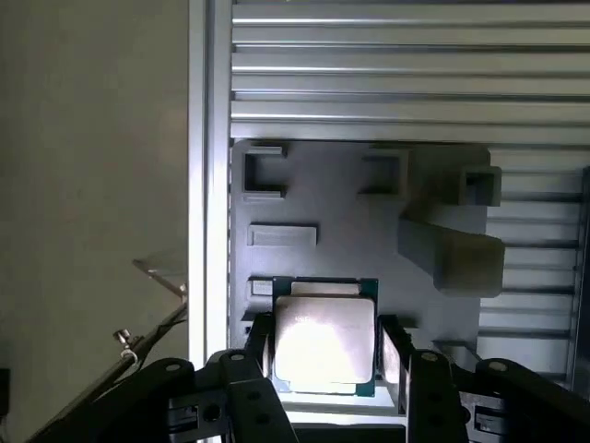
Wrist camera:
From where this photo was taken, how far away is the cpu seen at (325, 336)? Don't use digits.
one hundred thirty-nine millimetres
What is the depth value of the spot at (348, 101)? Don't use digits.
two hundred ninety-nine millimetres
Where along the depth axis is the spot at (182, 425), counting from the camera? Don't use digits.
ninety-five millimetres
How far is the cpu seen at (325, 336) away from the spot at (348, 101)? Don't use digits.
two hundred eighteen millimetres
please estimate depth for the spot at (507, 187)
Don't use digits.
two hundred ninety-nine millimetres
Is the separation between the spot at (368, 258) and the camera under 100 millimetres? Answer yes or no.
no
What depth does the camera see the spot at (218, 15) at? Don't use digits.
two hundred ninety-seven millimetres
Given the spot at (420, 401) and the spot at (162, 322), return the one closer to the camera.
the spot at (420, 401)
